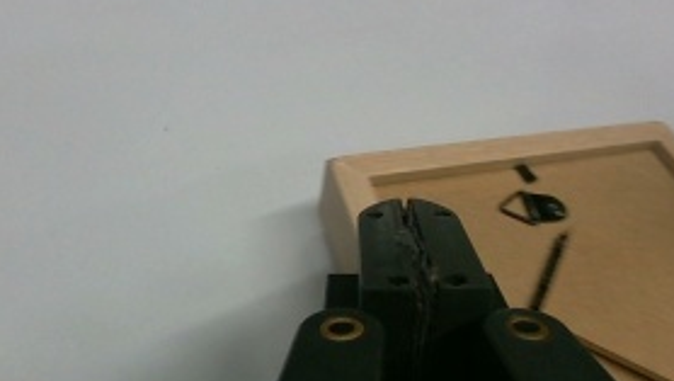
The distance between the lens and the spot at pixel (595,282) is 13 cm.
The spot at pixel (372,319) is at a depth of 7 cm.
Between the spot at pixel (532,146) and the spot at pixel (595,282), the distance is 5 cm.
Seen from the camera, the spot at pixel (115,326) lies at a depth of 14 cm.
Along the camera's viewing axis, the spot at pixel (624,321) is 11 cm out.
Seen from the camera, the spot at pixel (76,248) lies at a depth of 15 cm.
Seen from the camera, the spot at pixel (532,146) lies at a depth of 16 cm.
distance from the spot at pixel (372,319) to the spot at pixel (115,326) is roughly 10 cm
